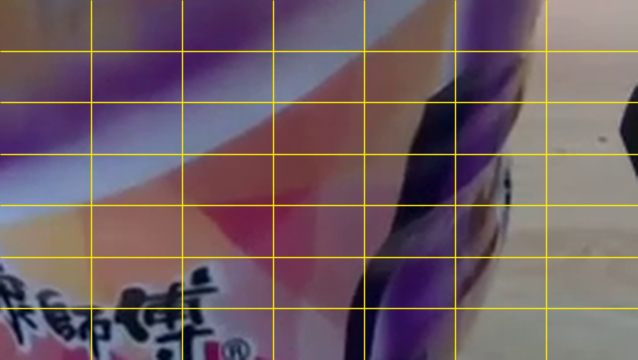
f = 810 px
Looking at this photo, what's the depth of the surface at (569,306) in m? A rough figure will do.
0.23
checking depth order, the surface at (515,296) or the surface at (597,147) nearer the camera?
surface at (515,296)
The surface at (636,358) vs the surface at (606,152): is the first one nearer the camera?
yes
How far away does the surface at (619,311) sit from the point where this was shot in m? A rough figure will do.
0.23
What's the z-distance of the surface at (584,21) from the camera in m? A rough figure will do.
0.34
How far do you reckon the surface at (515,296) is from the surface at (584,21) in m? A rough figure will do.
0.16
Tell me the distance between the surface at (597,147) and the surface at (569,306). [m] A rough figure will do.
0.07
